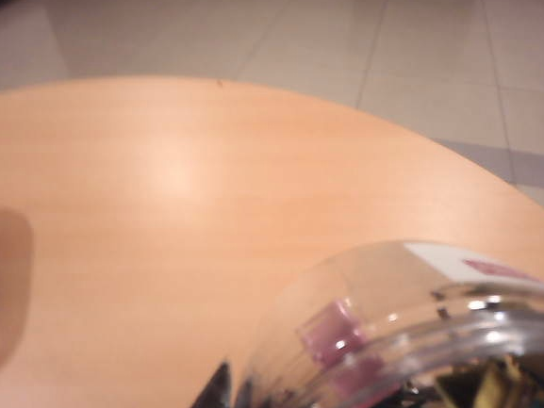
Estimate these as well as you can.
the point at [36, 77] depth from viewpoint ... 229 cm
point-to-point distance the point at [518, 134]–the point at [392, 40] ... 106 cm
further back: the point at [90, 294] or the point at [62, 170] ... the point at [62, 170]
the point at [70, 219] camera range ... 34 cm
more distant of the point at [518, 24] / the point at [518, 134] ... the point at [518, 24]
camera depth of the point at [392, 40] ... 251 cm
